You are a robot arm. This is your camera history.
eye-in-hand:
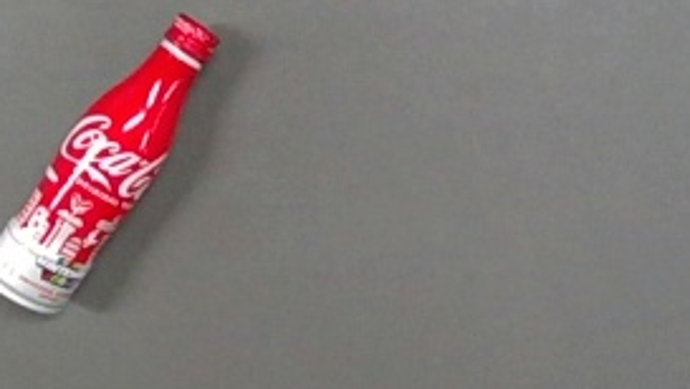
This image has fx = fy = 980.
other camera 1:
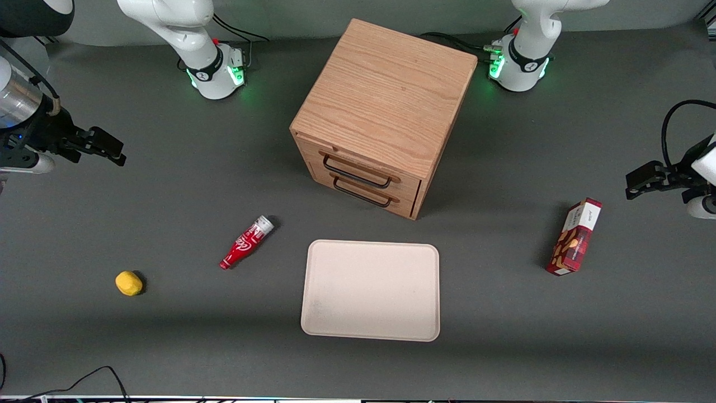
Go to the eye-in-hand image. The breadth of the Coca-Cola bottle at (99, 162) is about 52 millimeters.
